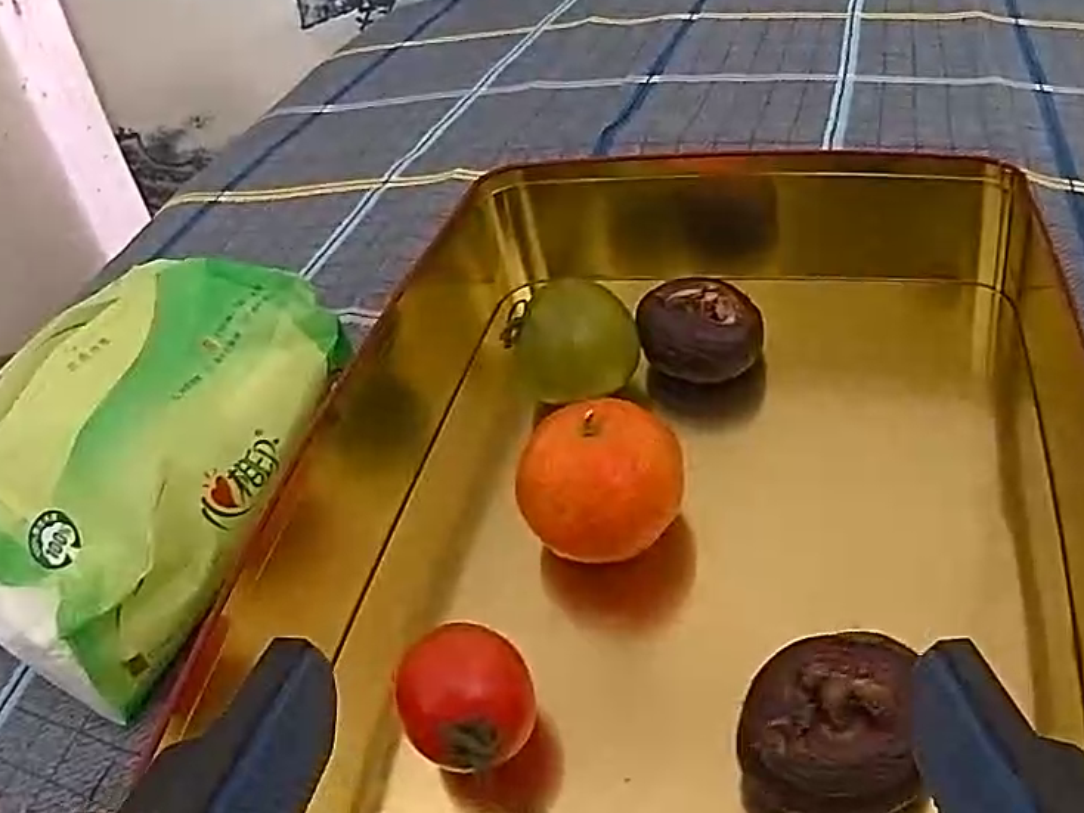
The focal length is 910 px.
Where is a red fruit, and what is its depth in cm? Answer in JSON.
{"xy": [467, 697], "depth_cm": 17.1}
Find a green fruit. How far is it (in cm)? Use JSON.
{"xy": [575, 337], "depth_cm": 25.5}
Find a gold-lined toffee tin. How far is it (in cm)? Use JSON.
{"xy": [1055, 353], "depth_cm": 21.4}
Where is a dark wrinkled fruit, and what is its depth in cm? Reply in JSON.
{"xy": [832, 744], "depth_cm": 15.6}
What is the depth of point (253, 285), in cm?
25.9
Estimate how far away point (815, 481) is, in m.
0.24
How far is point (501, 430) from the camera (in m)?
0.27
